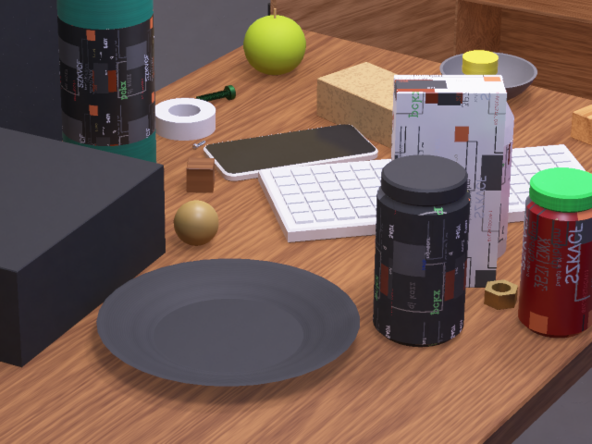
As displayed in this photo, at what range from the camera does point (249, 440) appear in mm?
1542

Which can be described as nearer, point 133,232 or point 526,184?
point 133,232

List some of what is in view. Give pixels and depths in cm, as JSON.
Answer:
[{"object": "cube", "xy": [200, 175], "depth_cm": 191.5}, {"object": "nut", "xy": [500, 294], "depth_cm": 172.2}]

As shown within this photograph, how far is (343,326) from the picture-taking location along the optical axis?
1668 mm

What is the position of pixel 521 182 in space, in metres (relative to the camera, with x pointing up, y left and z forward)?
(0.036, -0.207, 1.911)

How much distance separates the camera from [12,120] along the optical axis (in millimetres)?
2453

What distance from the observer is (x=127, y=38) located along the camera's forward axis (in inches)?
73.92

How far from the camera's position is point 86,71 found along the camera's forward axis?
1.888 metres

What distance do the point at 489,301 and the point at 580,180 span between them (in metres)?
0.142

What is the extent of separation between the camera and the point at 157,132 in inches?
80.35

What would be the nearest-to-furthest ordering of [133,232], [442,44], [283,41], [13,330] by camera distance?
[13,330] → [133,232] → [283,41] → [442,44]

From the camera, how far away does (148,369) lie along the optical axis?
1.599 metres

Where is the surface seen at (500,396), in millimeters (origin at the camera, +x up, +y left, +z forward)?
(-134, -158, 1602)

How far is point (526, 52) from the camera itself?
3627 mm

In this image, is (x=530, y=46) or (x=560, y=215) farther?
(x=530, y=46)

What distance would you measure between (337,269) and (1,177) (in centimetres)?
29.7

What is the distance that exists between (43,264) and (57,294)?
0.039 m

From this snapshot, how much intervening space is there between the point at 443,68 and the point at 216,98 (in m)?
0.235
